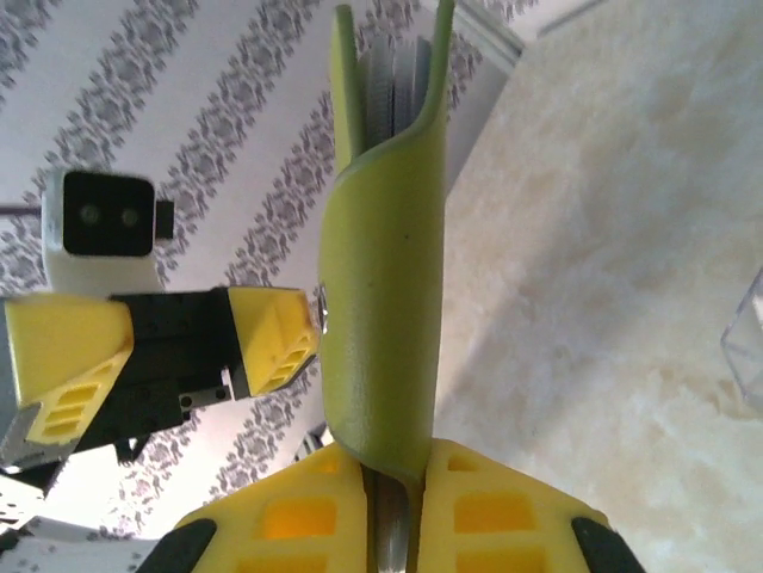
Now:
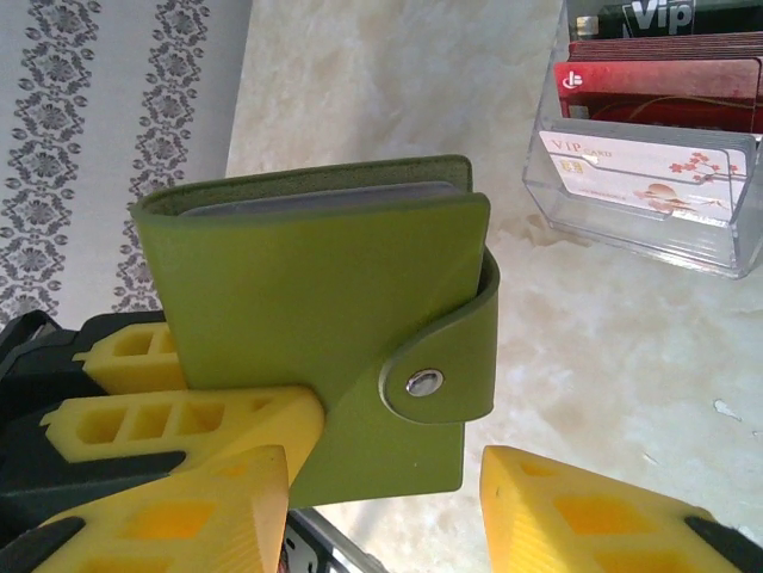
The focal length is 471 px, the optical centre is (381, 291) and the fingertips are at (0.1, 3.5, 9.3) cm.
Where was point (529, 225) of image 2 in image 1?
[719, 390]
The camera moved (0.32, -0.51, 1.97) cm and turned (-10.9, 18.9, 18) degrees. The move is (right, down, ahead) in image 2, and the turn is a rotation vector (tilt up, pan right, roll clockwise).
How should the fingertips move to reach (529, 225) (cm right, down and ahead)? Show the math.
In image 1: (719, 390)
Lens distortion: small
Corrected for the turn = (719, 390) rotated by (10.9, -18.9, -18) degrees = (522, 222)
Shift in x = 522 - 529 = -7 px, too small to triangulate
Depth by eye ≈ 30.0 cm
Right of the camera = (x - centre x) · depth / focal length = (529 - 381) · 30.0 / 471 = 9.4 cm
Down from the camera = (y - centre y) · depth / focal length = (225 - 291) · 30.0 / 471 = -4.2 cm
From the fingertips = (right, down, depth) - fingertips = (9.4, -4.2, 30.0) - (0.1, 3.5, 9.3) = (9.3, -7.7, 20.7) cm
Between the fingers? no
